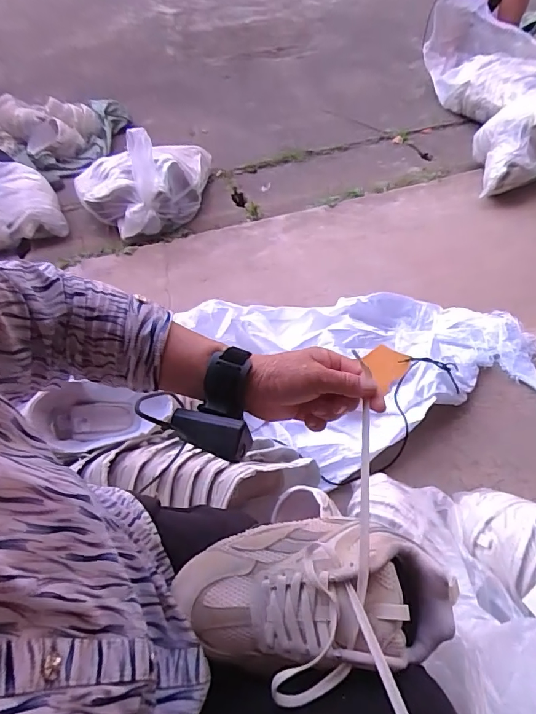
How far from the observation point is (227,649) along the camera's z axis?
1.169 feet

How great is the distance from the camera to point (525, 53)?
1.895 m

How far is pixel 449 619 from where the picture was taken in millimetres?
356

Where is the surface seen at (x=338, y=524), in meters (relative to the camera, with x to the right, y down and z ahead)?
(0.067, 0.160, 0.411)

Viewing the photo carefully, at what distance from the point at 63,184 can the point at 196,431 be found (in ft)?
5.836

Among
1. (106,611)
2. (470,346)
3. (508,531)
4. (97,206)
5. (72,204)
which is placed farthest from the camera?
(72,204)

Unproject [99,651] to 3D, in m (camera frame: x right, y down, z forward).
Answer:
(-0.107, 0.187, 0.272)

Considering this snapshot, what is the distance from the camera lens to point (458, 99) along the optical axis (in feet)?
6.479

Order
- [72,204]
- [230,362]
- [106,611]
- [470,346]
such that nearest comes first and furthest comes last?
[106,611] → [230,362] → [470,346] → [72,204]

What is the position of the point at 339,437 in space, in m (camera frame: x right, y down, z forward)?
(0.146, 0.163, 0.873)

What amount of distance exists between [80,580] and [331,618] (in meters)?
0.194

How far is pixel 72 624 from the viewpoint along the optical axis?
0.853 ft

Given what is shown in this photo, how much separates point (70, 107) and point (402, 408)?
79.44 inches

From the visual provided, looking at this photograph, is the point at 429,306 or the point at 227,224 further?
the point at 227,224

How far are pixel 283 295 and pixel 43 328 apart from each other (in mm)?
943

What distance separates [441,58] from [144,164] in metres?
1.689

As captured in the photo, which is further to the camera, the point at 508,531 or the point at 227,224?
the point at 227,224

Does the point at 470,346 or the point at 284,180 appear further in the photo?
the point at 284,180

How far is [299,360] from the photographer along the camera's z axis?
0.383 metres

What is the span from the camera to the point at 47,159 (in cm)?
184.0

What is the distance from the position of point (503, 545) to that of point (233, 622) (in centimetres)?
47.3

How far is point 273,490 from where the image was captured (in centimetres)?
76.5

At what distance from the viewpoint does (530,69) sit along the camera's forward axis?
1.894m
